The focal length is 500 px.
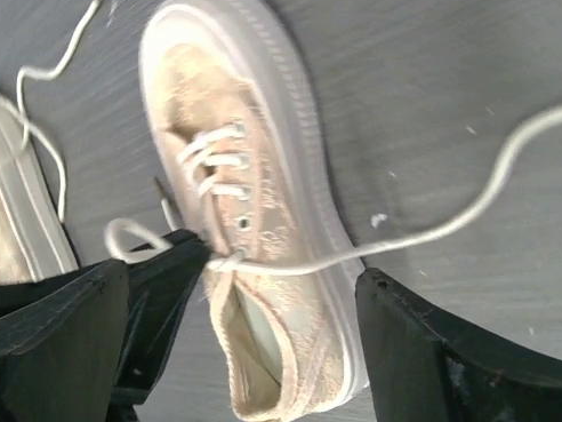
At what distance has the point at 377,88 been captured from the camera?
25.8 cm

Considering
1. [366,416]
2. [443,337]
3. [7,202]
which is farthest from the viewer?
[7,202]

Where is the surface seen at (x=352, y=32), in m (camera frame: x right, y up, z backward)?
(0.036, 0.091, -0.258)

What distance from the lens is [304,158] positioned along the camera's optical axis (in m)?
0.263

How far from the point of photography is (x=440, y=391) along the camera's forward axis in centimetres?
8.8

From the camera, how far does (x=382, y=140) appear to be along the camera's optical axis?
264 millimetres

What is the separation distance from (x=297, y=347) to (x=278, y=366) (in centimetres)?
3.9

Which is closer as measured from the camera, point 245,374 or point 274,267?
point 274,267

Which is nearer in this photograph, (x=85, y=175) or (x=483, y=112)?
(x=483, y=112)

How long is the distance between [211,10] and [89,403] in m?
0.201

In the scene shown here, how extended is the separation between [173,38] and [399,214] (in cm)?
15.2

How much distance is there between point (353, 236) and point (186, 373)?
215 millimetres

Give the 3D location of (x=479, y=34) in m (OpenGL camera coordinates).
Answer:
(0.088, 0.078, -0.226)

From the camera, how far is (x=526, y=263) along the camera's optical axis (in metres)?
0.240

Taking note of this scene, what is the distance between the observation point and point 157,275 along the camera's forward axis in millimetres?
232

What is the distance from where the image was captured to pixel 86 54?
0.381 meters

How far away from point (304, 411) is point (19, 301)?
147 mm

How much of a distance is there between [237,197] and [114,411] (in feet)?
0.395

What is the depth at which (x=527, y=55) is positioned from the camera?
0.218 meters

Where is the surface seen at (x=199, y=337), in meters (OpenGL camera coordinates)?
(-0.066, -0.102, -0.393)

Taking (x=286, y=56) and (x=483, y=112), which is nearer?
(x=483, y=112)

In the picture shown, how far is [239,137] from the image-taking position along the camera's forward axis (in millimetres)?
253

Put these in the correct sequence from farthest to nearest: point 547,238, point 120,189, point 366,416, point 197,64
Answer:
1. point 120,189
2. point 366,416
3. point 197,64
4. point 547,238
